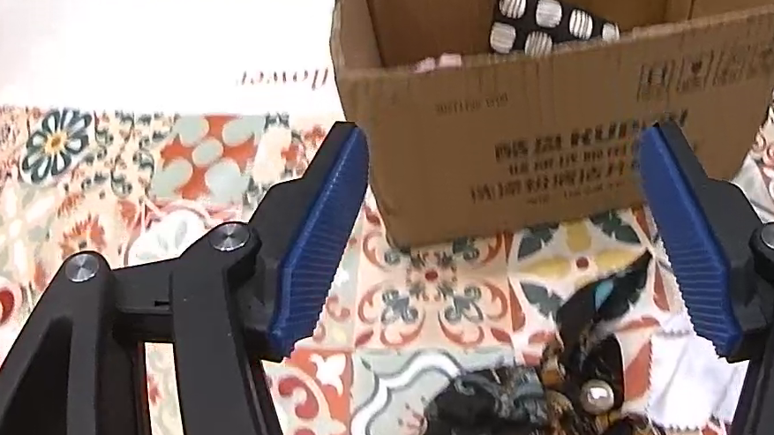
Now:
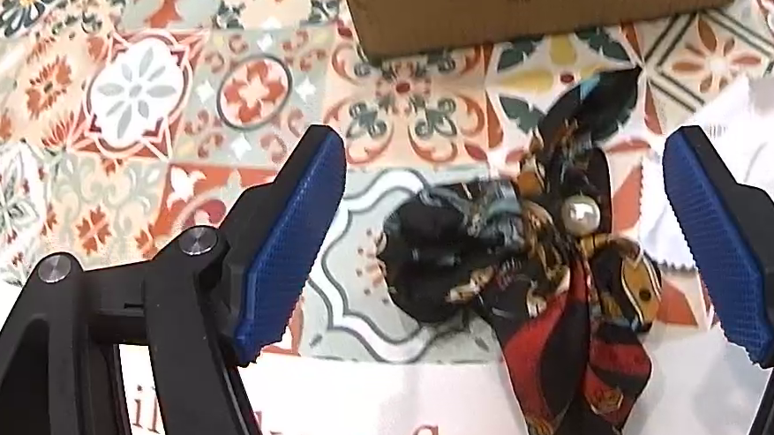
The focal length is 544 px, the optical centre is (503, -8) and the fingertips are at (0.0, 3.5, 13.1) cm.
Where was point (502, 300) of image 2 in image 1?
out of view
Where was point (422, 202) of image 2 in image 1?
[457, 391]
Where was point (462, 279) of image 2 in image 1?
out of view
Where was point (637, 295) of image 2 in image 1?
out of view
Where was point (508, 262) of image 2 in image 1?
[534, 433]
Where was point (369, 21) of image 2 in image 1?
[399, 223]
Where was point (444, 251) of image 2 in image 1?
[478, 432]
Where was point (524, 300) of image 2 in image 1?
out of view
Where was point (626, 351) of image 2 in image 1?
out of view
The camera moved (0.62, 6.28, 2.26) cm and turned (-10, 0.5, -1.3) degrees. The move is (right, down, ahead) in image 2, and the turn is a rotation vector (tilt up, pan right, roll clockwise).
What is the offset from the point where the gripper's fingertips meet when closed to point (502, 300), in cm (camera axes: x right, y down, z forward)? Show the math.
Same point in image 1: out of view, so can't triangulate
Depth ≈ 16.7 cm
Right of the camera ≈ 0.0 cm
Down from the camera ≈ 10.7 cm
Offset = (right, down, depth) - fingertips = (0.0, 10.7, 16.7) - (0.0, 3.5, 13.1) = (0.0, 7.2, 3.6) cm
Is that point where the fingertips would close? no
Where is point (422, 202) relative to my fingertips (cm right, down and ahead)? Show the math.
Same point in image 1: (457, 391)
Lens distortion: too large to triangulate
Depth ≈ 21.5 cm
Right of the camera ≈ -3.4 cm
Down from the camera ≈ 8.8 cm
Offset = (right, down, depth) - fingertips = (-3.4, 8.8, 21.5) - (0.0, 3.5, 13.1) = (-3.4, 5.3, 8.4) cm
Is that point where the fingertips would close? no
